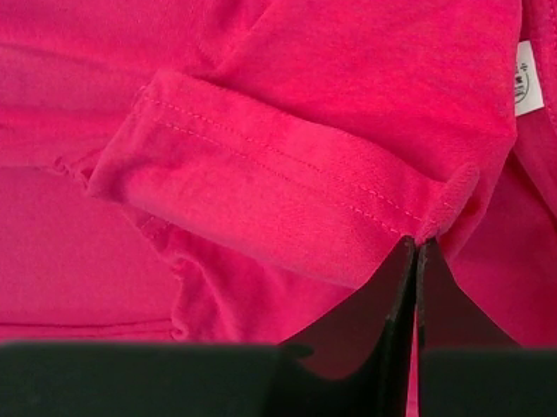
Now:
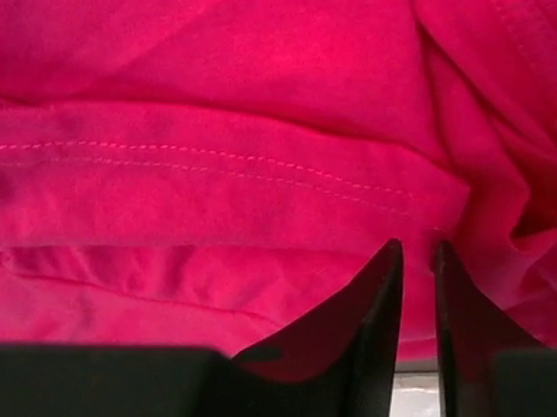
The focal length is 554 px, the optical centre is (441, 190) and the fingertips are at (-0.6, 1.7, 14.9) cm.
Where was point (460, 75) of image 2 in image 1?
[548, 211]
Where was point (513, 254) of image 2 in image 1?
out of view
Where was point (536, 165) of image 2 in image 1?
out of view
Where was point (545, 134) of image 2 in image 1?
out of view
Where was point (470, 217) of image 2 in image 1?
[548, 304]
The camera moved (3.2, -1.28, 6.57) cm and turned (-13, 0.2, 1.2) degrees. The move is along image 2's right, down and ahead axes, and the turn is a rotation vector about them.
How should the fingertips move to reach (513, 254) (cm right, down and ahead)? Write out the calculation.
Same point in image 1: out of view, so can't triangulate
Depth ≈ 14.7 cm
Right of the camera = (x - centre x) * depth / focal length = (513 - 441) * 14.7 / 554 = 1.9 cm
Down from the camera = (y - centre y) * depth / focal length = (254 - 190) * 14.7 / 554 = 1.7 cm
Offset = (right, down, depth) - fingertips = (1.9, 1.7, 14.7) - (-0.6, 1.7, 14.9) = (2.5, 0.0, -0.2) cm
If I closed now, would that point be between the fingertips? maybe
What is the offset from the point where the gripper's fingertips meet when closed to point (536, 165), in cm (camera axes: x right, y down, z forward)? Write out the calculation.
Same point in image 1: out of view, so can't triangulate
Depth ≈ 14.6 cm
Right of the camera = (x - centre x) * depth / focal length = (536 - 441) * 14.6 / 554 = 2.5 cm
Down from the camera = (y - centre y) * depth / focal length = (165 - 190) * 14.6 / 554 = -0.7 cm
Offset = (right, down, depth) - fingertips = (2.5, -0.7, 14.6) - (-0.6, 1.7, 14.9) = (3.1, -2.4, -0.3) cm
If I closed now, would that point be between the fingertips? no
